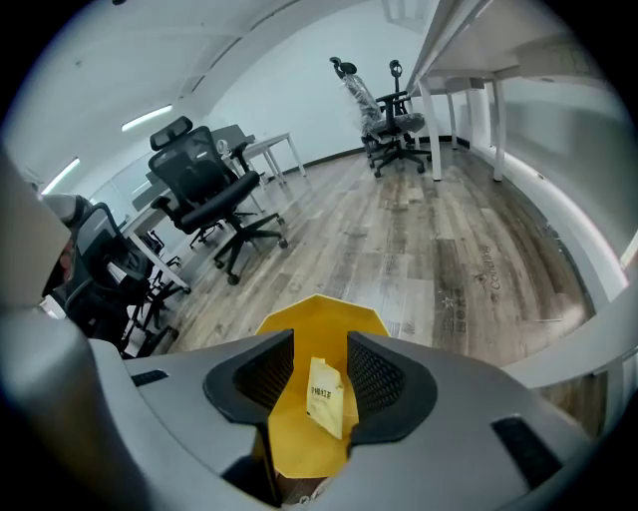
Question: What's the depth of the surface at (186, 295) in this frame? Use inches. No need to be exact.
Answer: 41 inches.

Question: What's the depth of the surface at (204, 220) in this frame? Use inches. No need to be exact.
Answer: 25 inches.

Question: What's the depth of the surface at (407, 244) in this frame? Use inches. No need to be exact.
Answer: 23 inches.

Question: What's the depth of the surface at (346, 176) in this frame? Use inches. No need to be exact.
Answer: 61 inches.

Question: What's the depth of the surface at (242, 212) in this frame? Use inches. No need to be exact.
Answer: 82 inches.

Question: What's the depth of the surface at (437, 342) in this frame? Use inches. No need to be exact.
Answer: 12 inches.

